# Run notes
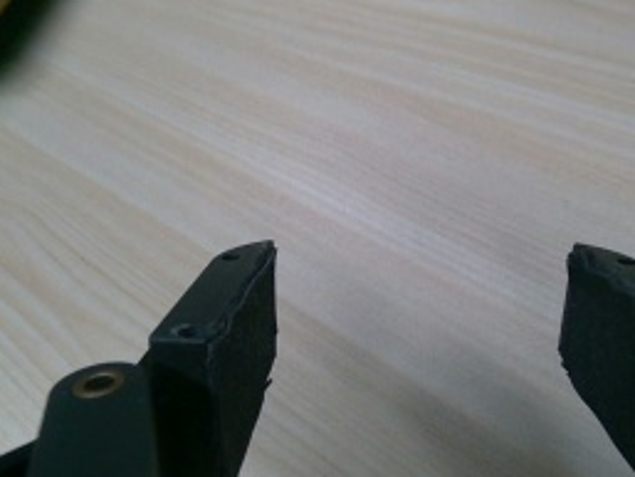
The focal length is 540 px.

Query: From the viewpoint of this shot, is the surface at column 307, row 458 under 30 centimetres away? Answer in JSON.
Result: {"result": true}
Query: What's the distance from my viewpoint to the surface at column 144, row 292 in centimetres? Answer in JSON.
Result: {"result_cm": 16.7}
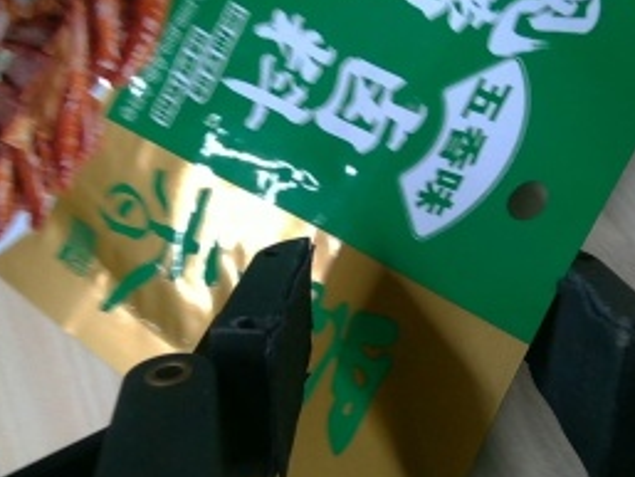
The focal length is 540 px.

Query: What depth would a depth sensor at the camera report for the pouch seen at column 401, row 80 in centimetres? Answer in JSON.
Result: {"result_cm": 12.4}
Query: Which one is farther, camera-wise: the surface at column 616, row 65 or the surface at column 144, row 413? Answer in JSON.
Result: {"result": "surface at column 616, row 65"}
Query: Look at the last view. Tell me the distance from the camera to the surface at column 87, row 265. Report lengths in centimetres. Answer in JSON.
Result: {"result_cm": 16.0}
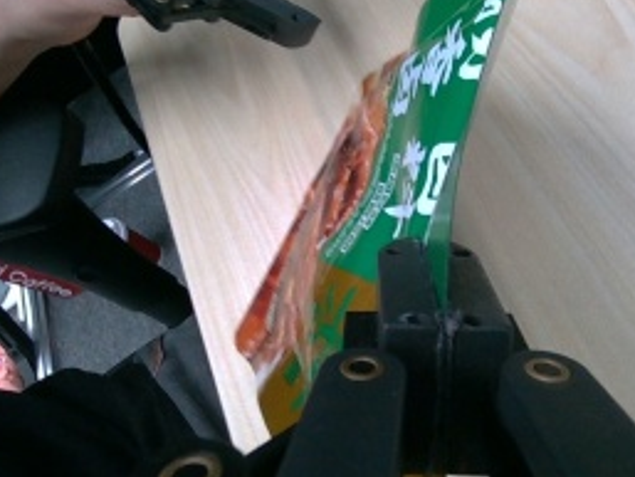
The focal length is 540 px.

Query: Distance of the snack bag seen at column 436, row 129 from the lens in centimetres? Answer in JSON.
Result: {"result_cm": 12.1}
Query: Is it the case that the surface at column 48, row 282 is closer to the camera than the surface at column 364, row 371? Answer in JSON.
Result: {"result": false}
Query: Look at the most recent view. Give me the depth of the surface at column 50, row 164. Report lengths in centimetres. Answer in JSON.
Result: {"result_cm": 33.7}
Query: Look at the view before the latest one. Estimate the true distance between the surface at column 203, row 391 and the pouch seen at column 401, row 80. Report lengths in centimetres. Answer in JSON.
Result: {"result_cm": 8.7}
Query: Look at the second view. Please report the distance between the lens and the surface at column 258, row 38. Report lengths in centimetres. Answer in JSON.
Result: {"result_cm": 14.1}
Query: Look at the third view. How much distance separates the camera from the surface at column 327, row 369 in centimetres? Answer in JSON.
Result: {"result_cm": 7.2}
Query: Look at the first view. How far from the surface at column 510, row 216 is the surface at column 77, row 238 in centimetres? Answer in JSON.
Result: {"result_cm": 13.8}
